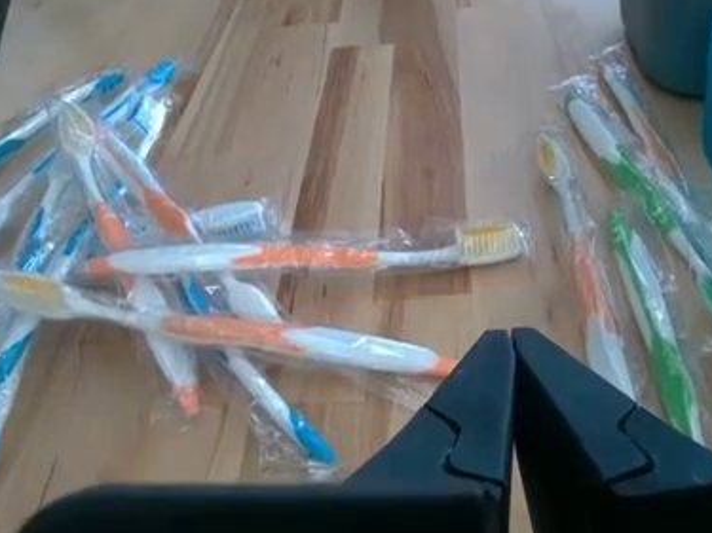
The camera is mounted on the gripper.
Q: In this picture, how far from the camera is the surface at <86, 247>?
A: Estimated at 29.7 centimeters.
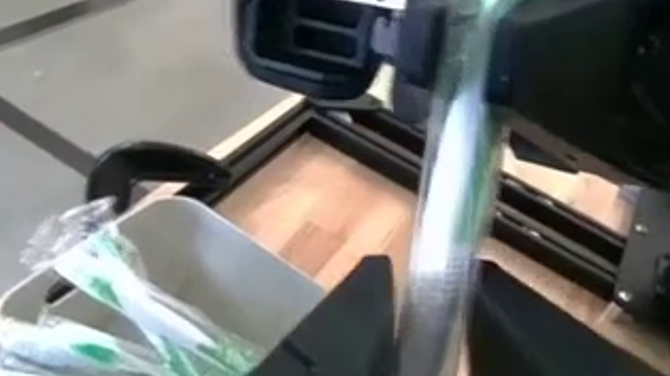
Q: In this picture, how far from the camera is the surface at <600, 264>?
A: Estimated at 58.7 centimeters.
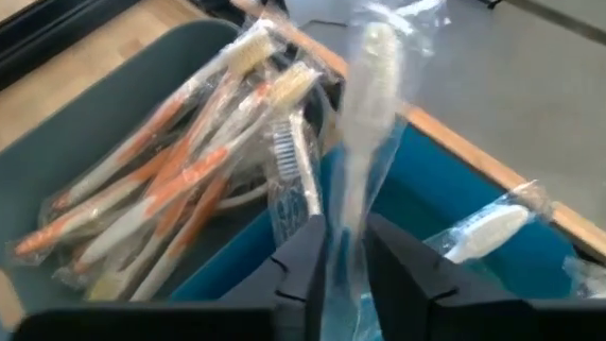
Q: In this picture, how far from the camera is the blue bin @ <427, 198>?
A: Estimated at 22.0 centimeters.
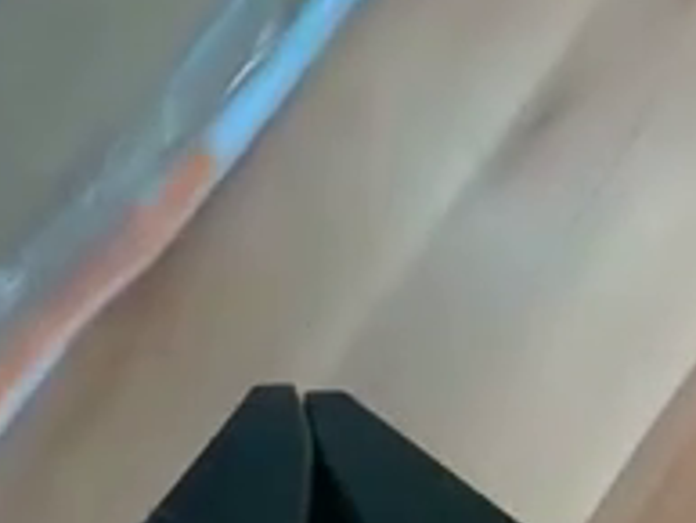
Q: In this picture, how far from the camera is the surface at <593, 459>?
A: Estimated at 18.0 centimeters.
